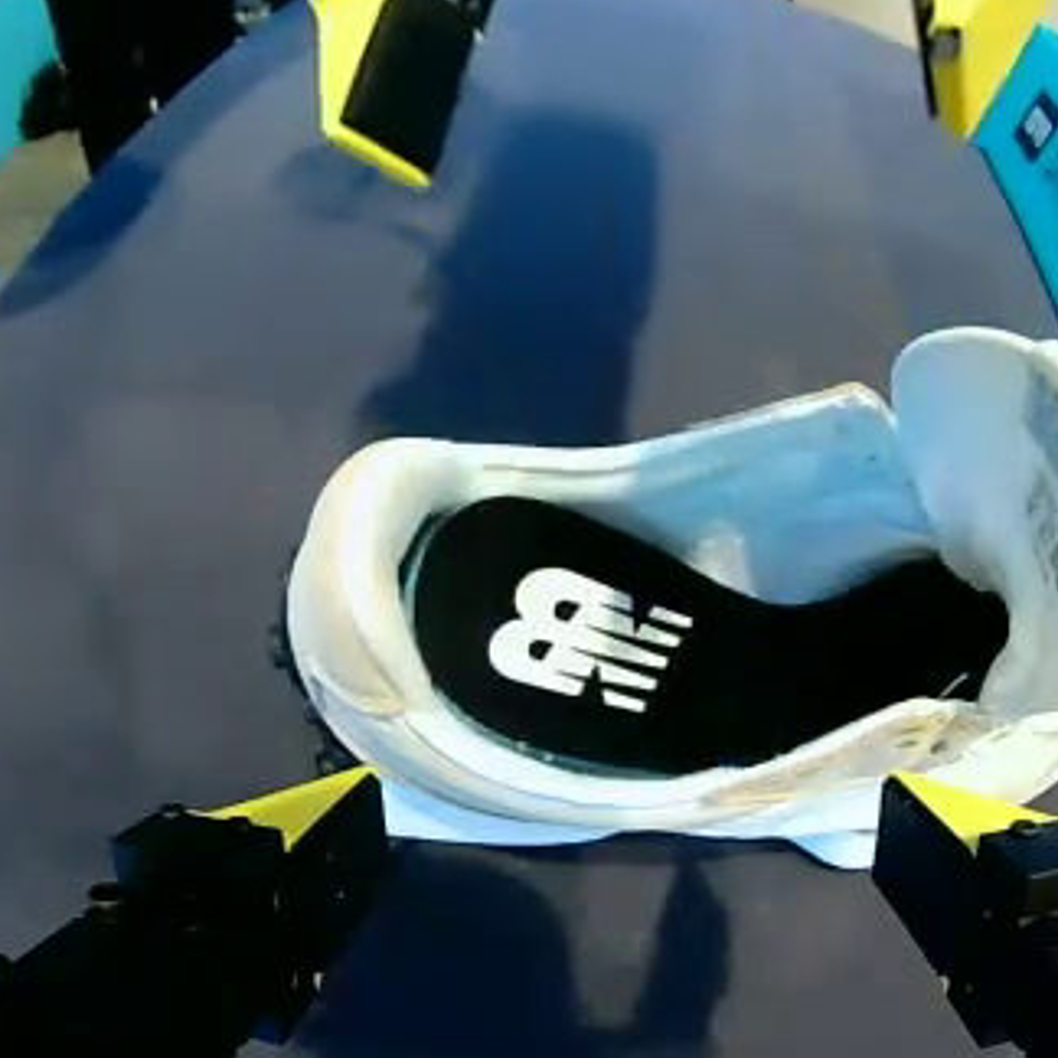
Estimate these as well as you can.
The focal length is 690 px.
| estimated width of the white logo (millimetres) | 27 |
